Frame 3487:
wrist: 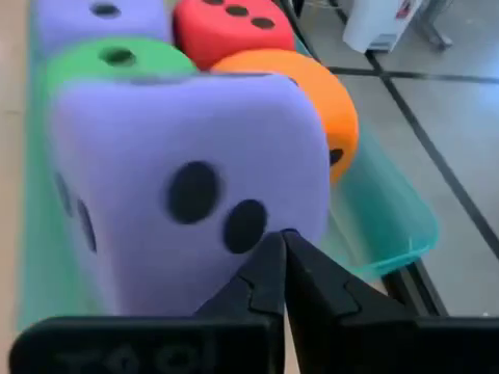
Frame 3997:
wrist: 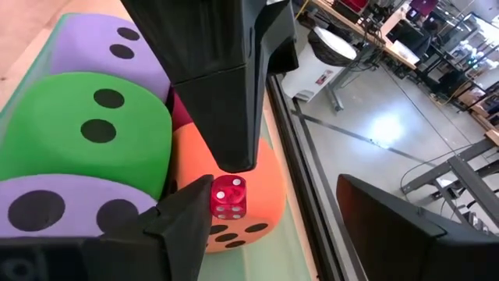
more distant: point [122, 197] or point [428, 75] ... point [428, 75]
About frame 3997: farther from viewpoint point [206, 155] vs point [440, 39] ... point [440, 39]
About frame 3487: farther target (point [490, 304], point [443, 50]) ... point [443, 50]
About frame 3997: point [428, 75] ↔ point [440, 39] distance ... 0.64 m
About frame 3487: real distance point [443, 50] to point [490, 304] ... 1.74 m
